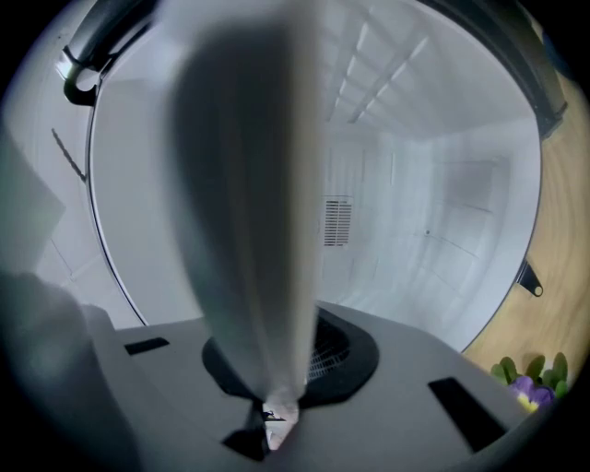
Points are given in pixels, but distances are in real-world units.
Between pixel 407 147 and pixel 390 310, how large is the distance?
0.419m

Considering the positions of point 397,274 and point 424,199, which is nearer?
point 424,199

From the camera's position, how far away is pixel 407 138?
19.6cm

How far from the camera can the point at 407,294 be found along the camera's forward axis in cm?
29.8

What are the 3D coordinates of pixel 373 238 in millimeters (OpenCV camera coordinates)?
(166, 12, 274)

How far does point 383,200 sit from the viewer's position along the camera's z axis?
24.7 centimetres

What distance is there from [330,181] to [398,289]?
339 millimetres

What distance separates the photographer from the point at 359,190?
24.2 centimetres

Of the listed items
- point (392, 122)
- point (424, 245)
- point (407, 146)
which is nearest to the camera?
point (392, 122)

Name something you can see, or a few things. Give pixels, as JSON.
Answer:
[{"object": "shelf", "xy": [248, 183]}]

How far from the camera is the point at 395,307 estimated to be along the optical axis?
1.059ft

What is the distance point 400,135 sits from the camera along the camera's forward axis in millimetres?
191

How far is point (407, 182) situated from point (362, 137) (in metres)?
0.131

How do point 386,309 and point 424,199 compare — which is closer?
point 424,199

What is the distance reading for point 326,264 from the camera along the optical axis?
0.967 ft

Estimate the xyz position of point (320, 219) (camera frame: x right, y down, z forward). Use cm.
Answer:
(4.6, -2.4, 25.8)

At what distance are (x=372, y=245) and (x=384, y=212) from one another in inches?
2.97

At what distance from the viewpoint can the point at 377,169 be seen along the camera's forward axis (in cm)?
22.7
